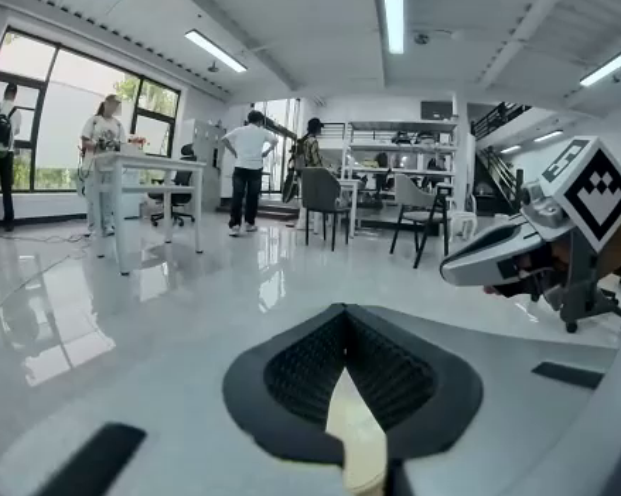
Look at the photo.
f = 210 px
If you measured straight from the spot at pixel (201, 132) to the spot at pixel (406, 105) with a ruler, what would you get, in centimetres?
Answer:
~536.7 centimetres
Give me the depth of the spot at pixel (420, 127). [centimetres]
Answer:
~292.5 centimetres
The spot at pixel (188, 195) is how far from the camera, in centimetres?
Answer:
~303.7 centimetres
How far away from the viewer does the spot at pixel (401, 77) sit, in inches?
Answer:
~115.4 inches
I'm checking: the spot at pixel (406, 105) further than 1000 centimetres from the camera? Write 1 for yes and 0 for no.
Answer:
0
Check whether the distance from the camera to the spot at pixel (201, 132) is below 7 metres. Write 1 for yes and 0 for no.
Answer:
1
